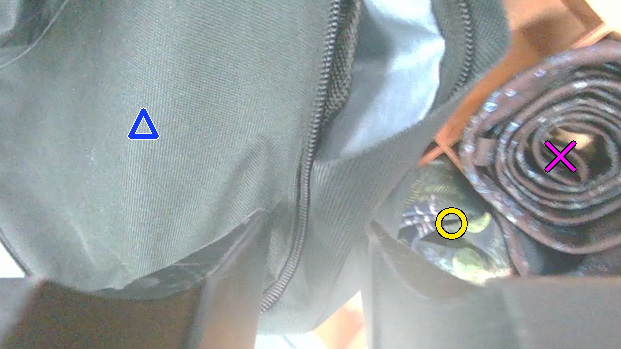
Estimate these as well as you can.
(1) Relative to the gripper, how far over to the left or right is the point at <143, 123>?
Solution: Left: 8.0 centimetres.
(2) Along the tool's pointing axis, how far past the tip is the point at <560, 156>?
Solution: 4.0 centimetres.
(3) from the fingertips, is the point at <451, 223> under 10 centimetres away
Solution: Yes.
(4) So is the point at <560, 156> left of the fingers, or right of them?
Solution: Right.
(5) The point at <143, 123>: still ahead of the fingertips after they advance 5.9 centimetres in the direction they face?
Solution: No.
